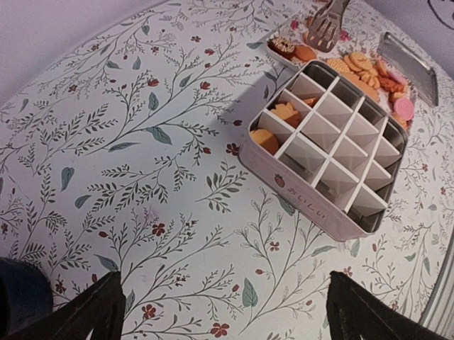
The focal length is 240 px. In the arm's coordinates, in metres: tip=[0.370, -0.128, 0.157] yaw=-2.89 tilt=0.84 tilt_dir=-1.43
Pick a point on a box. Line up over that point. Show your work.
Box: pixel (333, 168)
Where the gripper would land: (207, 272)
Gap right in the image ~ 0.131 m
Gap up in the image ~ 0.104 m
Image right, in the arm's axes = (cos(yaw), sin(yaw)) = (cos(-2.89), sin(-2.89)) = (-0.969, -0.249)
Image up, in the arm's axes = (-sin(yaw), cos(yaw)) = (0.249, -0.969)
Move = gap right * image right + gap up * image up = 0.131 * (-0.969, -0.249) + 0.104 * (0.249, -0.969) = (-0.101, -0.133) m
New position = tip + move = (0.370, -0.128) + (-0.101, -0.133) = (0.269, -0.261) m
Length of the move = sqrt((-0.101)**2 + (-0.133)**2) = 0.167 m
Lined up before moving (within 0.02 m)? 0.167 >= 0.02, so no
